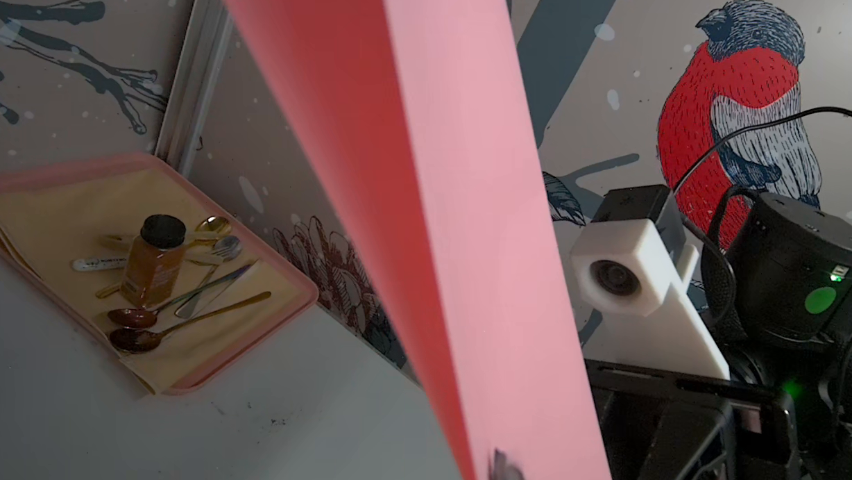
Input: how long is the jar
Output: approximately 11.2 cm
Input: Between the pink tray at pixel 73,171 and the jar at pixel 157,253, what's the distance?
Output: approximately 26.2 cm
